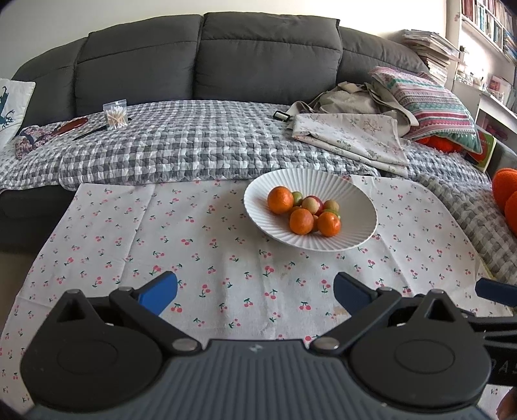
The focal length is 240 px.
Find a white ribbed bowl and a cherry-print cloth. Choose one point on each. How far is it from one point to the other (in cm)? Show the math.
White ribbed bowl: at (358, 212), depth ≈ 37.5 cm
Cherry-print cloth: at (245, 285), depth ≈ 29.3 cm
Difference in the image plane ≈ 20.6 cm
Depth difference = 37.5 - 29.3 = 8.2 cm
Distance = √(difference in the image plane² + depth difference²) = √(20.6² + 8.2²) = 22.2 cm
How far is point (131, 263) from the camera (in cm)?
30.6
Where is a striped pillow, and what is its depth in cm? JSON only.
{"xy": [440, 114], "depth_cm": 53.8}
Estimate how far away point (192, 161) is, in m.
0.46
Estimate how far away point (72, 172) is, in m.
0.42
